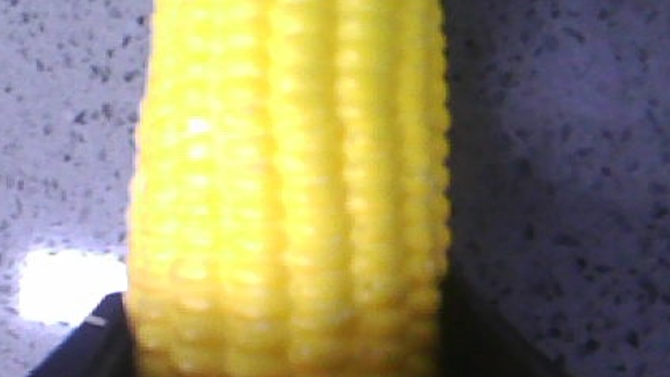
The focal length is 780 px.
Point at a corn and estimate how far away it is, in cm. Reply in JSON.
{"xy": [290, 205], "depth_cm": 9.5}
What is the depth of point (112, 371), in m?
0.088
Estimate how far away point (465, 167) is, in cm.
14.2
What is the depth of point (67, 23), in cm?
15.7
